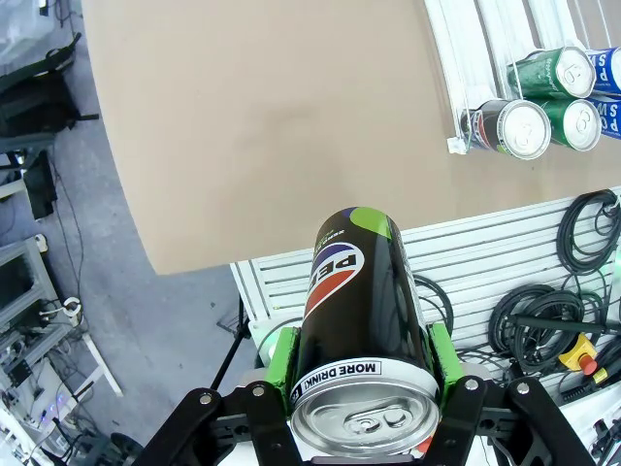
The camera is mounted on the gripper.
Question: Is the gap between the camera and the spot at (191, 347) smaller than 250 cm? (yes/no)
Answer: Yes

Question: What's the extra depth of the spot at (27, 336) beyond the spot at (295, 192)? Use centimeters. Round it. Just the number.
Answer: 133

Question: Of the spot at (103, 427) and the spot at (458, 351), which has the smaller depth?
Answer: spot at (458, 351)

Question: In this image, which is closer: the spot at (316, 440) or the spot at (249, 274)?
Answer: spot at (316, 440)

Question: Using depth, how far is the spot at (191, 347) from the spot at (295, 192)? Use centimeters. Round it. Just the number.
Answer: 160

